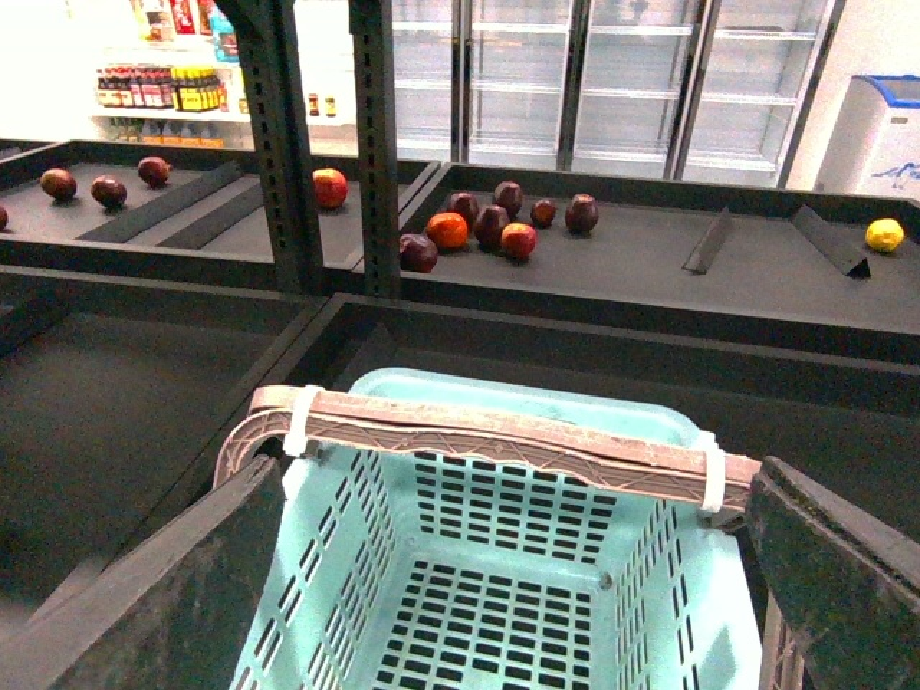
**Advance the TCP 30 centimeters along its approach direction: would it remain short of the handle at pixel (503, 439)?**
Nope

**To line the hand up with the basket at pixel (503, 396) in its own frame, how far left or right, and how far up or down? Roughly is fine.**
To line the gripper up with the basket at pixel (503, 396) in its own frame, it should move 3 centimeters right and 21 centimeters down.

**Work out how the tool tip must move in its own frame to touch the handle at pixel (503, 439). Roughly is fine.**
The gripper should go 1 centimeter to the right, 10 centimeters down and 14 centimeters forward.

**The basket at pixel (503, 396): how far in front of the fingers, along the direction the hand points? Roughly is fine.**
Estimated 33 centimeters.

